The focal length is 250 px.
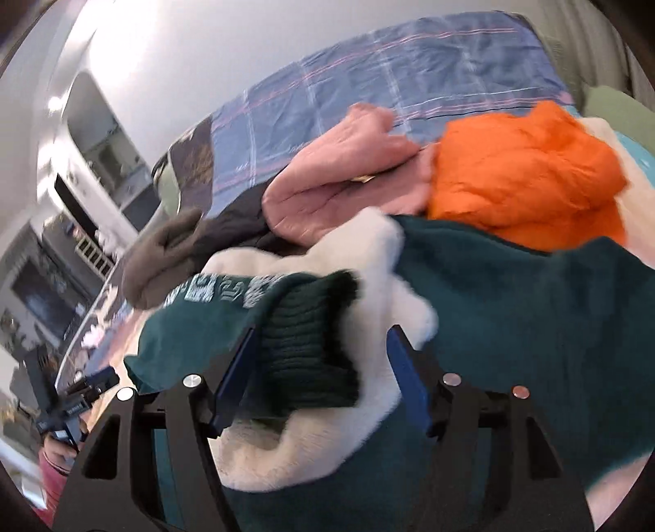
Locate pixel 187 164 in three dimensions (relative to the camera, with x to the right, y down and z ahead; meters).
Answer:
(-0.752, -0.566, 1.154)

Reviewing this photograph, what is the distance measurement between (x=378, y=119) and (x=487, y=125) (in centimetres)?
15.6

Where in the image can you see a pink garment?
[340,180]

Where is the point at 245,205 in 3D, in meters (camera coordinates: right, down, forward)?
(-0.154, -0.121, 0.461)

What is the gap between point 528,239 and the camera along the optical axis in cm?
16.3

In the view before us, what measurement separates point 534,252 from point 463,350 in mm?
102

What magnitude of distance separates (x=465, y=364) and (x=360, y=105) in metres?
0.319

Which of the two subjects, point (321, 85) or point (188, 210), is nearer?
point (188, 210)

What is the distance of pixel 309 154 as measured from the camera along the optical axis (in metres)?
0.307

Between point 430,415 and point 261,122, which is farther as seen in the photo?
point 261,122

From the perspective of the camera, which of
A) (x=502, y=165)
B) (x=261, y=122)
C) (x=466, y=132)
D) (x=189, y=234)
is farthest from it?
(x=261, y=122)

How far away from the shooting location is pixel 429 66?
599 mm

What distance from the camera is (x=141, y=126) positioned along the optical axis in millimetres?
1237

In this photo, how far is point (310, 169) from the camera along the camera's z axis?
0.963 ft

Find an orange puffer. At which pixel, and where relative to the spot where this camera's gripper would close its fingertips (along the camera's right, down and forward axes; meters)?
(528, 172), offset (0.168, -0.115, 0.017)

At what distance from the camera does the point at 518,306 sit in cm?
14.2

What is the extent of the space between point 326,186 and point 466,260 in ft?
0.692

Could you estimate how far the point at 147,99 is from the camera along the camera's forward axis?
1.064m

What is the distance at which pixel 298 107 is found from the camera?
2.736 ft
